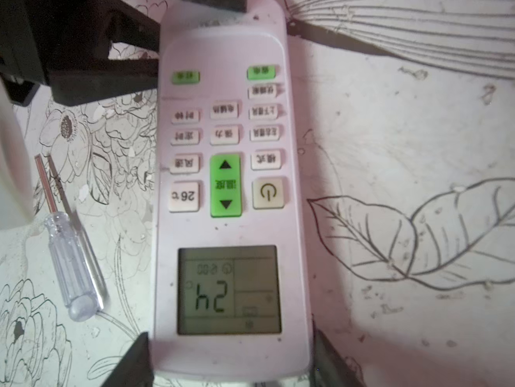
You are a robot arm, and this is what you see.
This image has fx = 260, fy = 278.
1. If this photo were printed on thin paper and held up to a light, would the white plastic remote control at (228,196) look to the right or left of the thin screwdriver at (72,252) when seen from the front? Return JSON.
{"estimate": "right"}
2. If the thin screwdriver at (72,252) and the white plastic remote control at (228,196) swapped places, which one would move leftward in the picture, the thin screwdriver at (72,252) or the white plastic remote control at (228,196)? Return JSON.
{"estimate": "the white plastic remote control"}
